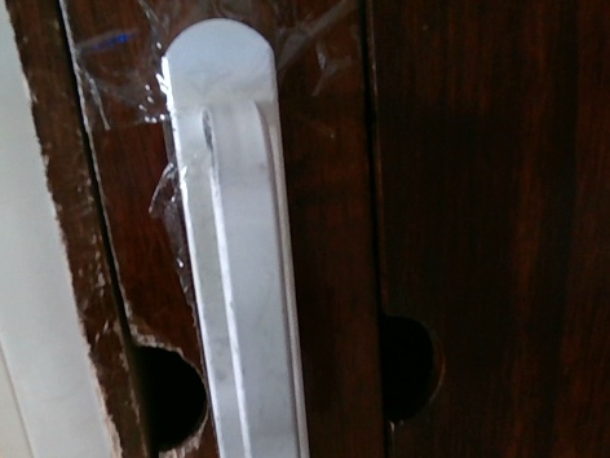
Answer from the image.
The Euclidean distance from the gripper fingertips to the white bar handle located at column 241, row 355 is 0.03m.
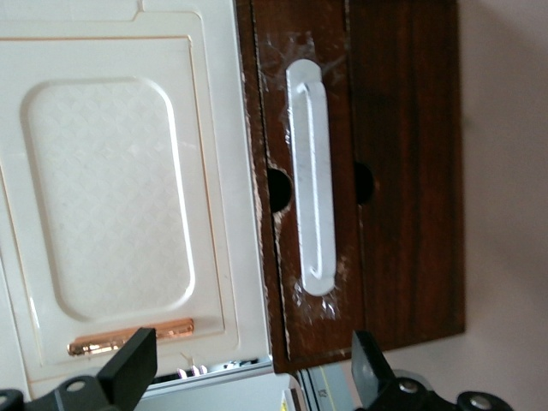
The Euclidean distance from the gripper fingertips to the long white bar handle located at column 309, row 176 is 0.15m.
